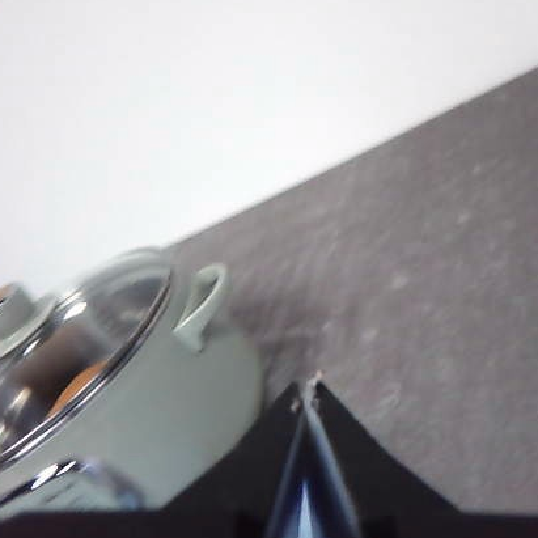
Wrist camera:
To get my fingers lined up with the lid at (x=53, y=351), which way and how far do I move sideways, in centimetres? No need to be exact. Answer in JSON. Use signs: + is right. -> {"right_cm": -22}
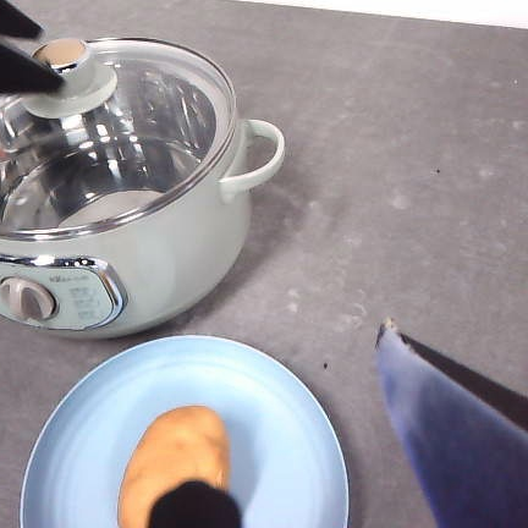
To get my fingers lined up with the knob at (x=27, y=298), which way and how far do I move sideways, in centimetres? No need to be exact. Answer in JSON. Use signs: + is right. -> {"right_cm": -11}
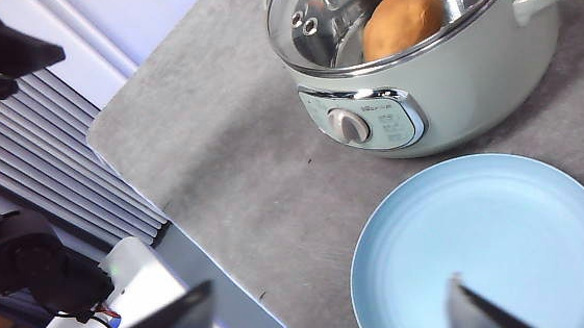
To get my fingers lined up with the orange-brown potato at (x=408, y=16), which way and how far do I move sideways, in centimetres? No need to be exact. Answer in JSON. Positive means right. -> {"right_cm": 7}
